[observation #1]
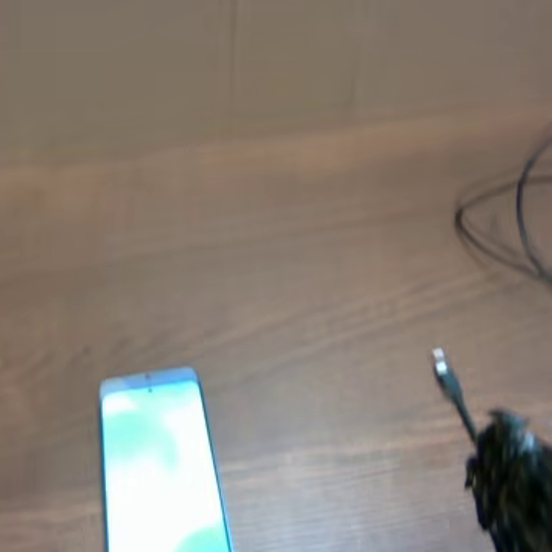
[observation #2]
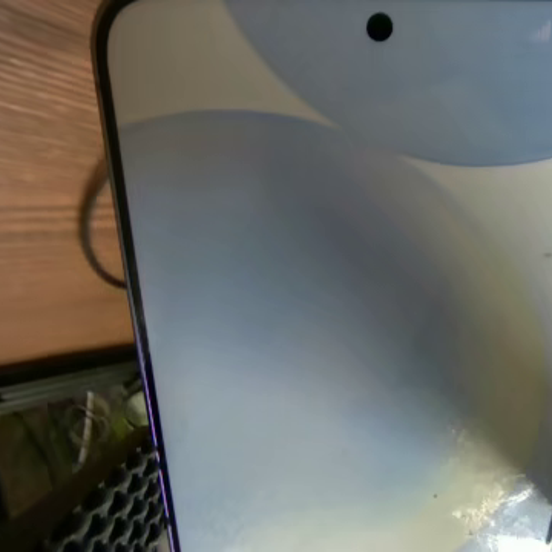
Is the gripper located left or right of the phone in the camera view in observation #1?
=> right
